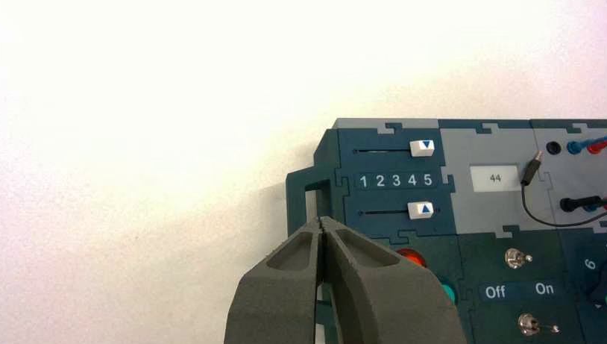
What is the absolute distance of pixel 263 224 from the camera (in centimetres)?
34.4

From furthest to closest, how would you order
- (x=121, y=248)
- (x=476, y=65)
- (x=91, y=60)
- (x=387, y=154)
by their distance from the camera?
(x=476, y=65), (x=91, y=60), (x=121, y=248), (x=387, y=154)

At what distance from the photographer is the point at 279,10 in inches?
16.24

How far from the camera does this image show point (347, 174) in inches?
11.09

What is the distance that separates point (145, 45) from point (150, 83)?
0.051 m

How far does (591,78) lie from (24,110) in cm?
71.7

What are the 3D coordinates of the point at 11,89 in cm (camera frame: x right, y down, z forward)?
(-31.7, -9.0, 34.3)

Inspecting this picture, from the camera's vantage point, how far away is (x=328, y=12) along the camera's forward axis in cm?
42.2

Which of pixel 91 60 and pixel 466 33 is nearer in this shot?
pixel 91 60

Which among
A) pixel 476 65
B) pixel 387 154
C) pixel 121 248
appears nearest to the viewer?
pixel 387 154

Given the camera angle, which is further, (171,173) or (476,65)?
(476,65)

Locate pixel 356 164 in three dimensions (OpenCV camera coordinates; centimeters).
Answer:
(4.7, -0.7, 28.5)

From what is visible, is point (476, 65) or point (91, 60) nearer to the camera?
point (91, 60)

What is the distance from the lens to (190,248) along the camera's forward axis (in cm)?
32.7

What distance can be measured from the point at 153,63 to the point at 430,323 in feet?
1.303

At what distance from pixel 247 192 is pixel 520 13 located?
1.530 ft

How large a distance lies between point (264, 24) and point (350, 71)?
12.2 centimetres

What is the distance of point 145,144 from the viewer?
347 millimetres

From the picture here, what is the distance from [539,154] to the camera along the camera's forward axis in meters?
0.311

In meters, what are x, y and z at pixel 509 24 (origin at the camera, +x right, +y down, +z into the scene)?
(0.292, -0.209, 0.460)

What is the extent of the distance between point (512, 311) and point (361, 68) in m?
0.302

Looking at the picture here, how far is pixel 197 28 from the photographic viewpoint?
39.1cm

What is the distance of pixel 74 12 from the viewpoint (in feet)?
1.230
